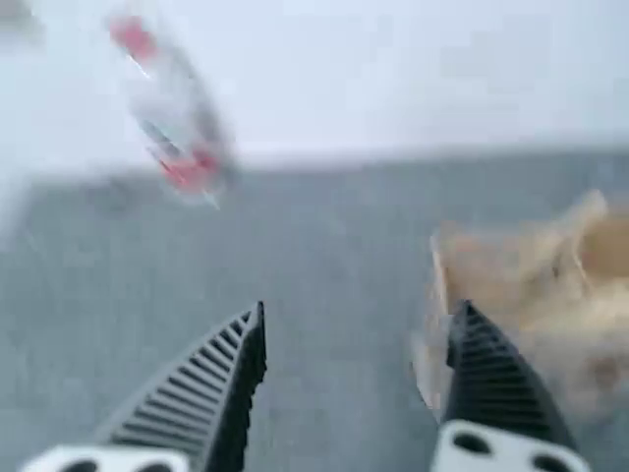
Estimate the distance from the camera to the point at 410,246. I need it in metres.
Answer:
0.461 m
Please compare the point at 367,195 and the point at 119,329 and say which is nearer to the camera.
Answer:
the point at 119,329
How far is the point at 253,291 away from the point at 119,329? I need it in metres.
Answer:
0.131 m
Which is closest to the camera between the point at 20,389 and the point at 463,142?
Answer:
the point at 20,389
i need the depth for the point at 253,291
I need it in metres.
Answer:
0.441 m
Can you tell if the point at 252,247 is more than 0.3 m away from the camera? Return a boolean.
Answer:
true
